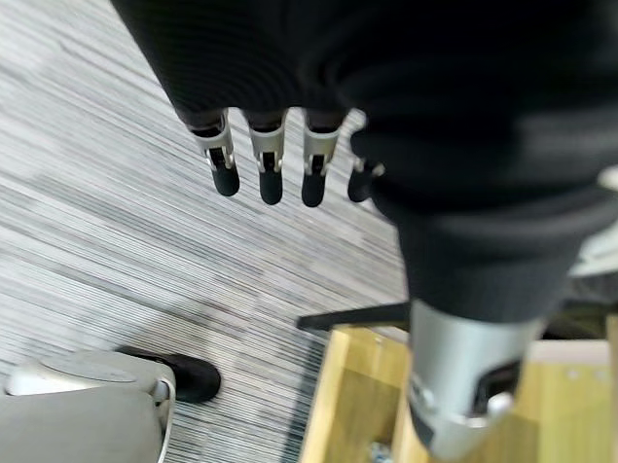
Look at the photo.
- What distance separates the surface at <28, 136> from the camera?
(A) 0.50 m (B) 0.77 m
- A
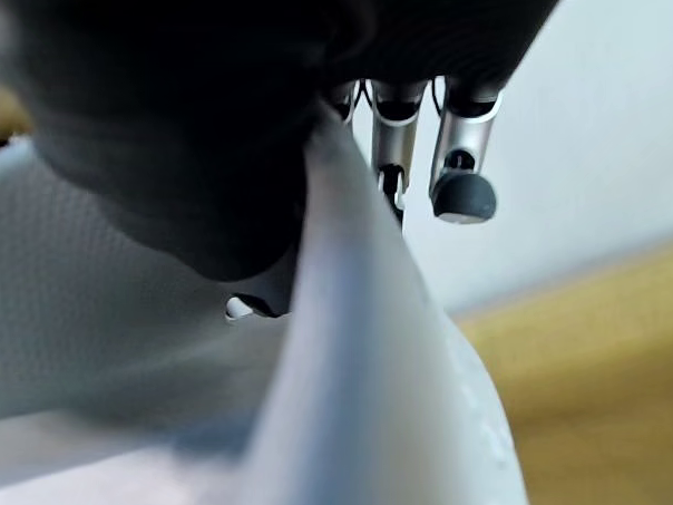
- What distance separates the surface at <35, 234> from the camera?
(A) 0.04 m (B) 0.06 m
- B
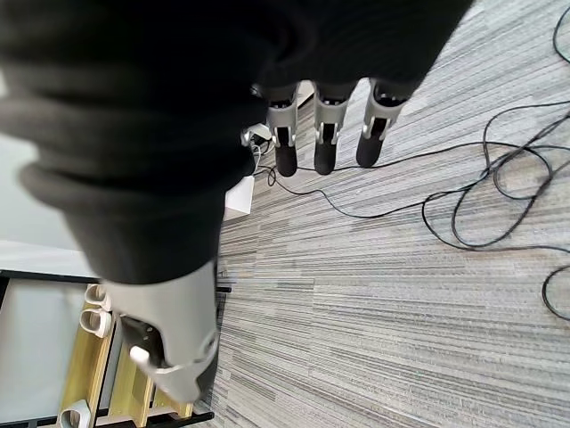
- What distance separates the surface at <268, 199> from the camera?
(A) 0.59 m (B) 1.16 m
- B
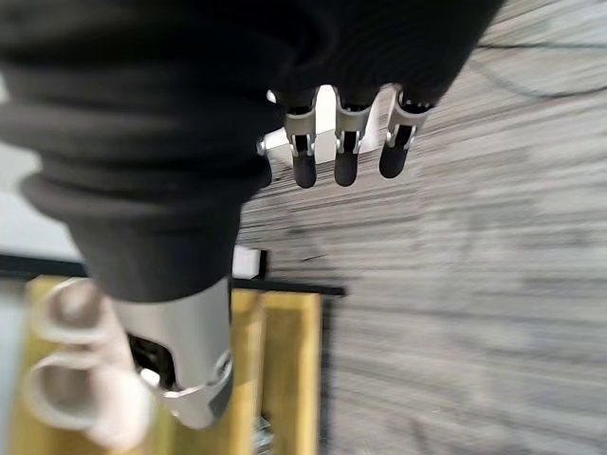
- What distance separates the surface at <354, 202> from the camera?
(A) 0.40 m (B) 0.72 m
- B
